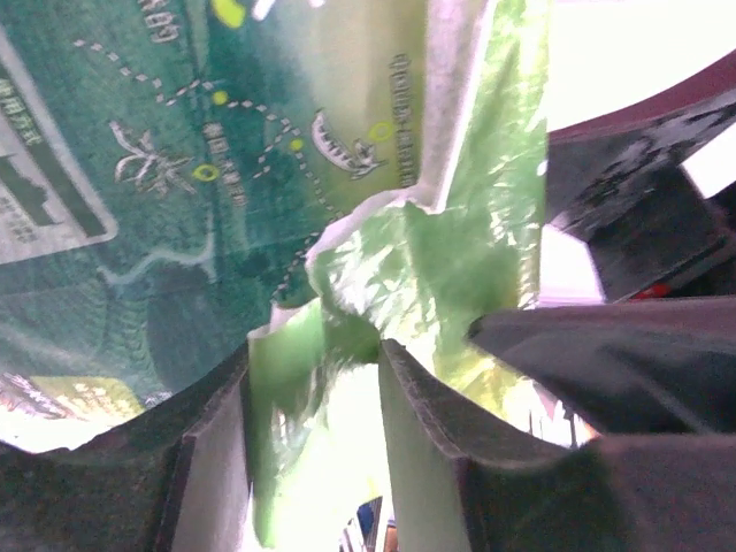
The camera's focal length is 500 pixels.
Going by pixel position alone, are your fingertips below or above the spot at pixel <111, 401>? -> In the photo, the fingertips are above the spot at pixel <111, 401>.
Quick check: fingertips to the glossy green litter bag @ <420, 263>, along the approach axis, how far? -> The glossy green litter bag @ <420, 263> is 1.4 cm ahead.
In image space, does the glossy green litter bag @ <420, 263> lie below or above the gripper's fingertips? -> In the shot, the glossy green litter bag @ <420, 263> is above the gripper's fingertips.
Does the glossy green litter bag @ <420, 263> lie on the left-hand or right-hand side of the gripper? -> Going by the photo, right.
